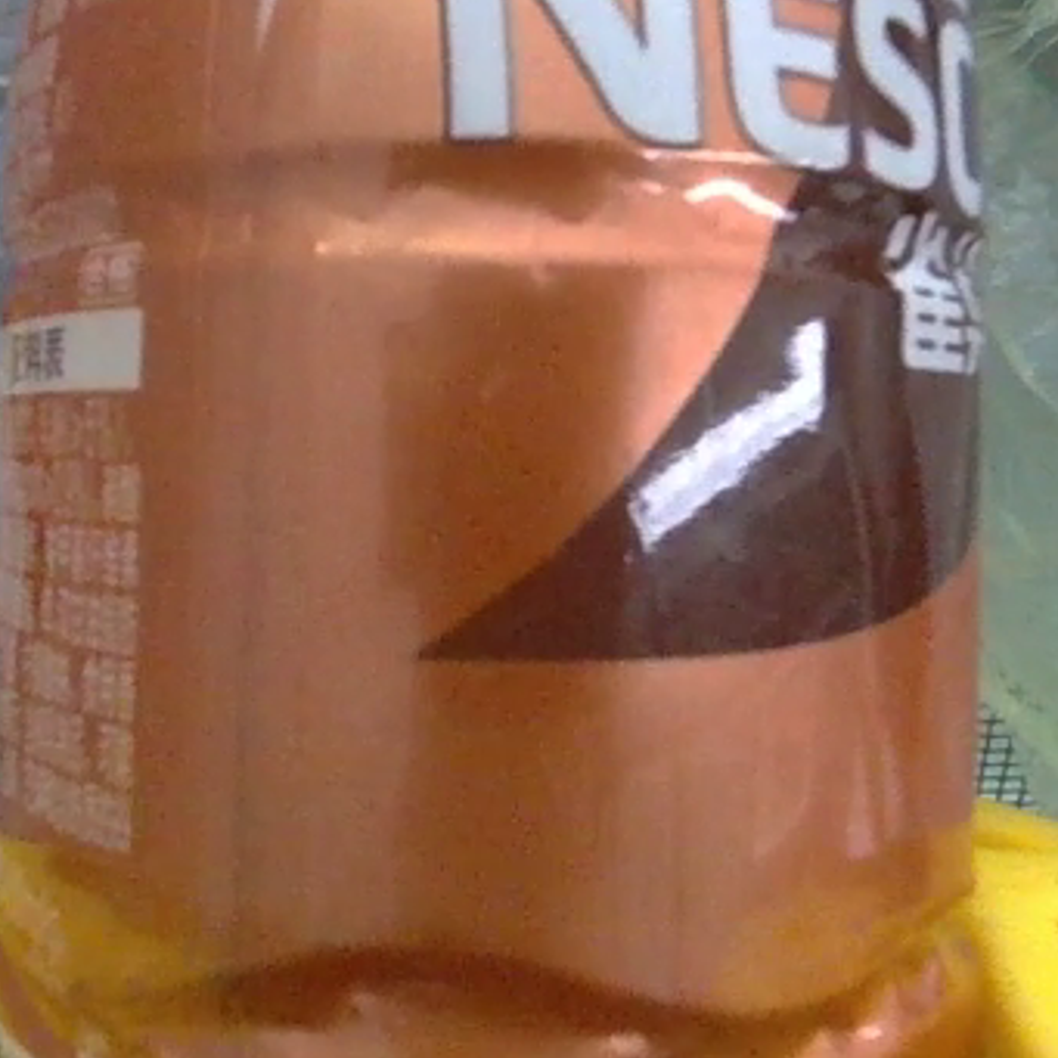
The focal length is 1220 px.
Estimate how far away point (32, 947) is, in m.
0.06
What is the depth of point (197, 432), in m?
0.06
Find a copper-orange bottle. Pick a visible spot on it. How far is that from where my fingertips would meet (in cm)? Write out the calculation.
Where the fingertips would meet: at (457, 860), depth ≈ 9.3 cm
Copper-orange bottle: at (491, 361), depth ≈ 5.6 cm
Forward = object depth − fingertip depth = 5.6 − 9.3 = -3.7 cm
Right of the fingertips ≈ 0.1 cm
Down from the fingertips ≈ -3.7 cm
Total distance = √(forward² + right² + down²) = √((-3.7)² + 0.1² + (-3.7)²) = 5.2 cm
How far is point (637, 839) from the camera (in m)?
0.05
